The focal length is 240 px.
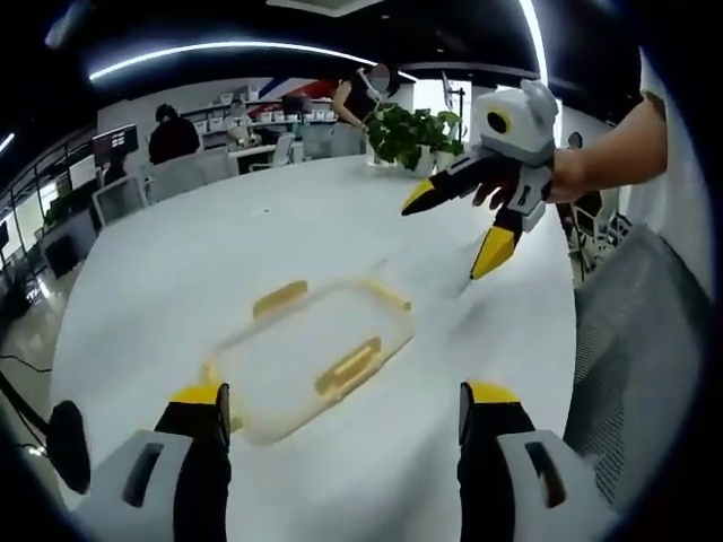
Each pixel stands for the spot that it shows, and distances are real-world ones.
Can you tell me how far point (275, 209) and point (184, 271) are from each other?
0.26 meters

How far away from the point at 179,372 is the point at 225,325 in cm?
7.1

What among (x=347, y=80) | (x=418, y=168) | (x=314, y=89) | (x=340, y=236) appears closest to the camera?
(x=340, y=236)

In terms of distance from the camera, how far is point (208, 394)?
8.1cm

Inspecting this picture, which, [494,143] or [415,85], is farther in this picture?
[415,85]

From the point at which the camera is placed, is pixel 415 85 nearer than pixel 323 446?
No

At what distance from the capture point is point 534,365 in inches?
6.63

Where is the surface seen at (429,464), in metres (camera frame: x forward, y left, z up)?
(0.113, -0.049, -0.125)

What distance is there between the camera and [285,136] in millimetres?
2635

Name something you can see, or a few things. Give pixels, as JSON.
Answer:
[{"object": "clear container", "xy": [307, 364]}]

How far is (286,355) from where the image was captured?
19.1 centimetres

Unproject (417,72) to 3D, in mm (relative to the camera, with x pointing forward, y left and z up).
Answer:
(3894, -1431, 4597)

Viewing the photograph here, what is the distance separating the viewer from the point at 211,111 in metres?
3.20

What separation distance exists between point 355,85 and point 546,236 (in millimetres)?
1608

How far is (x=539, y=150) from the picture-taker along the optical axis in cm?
14.7

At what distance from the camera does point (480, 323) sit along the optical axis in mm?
220

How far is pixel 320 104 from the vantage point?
3879 millimetres

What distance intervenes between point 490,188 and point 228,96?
527.6 cm
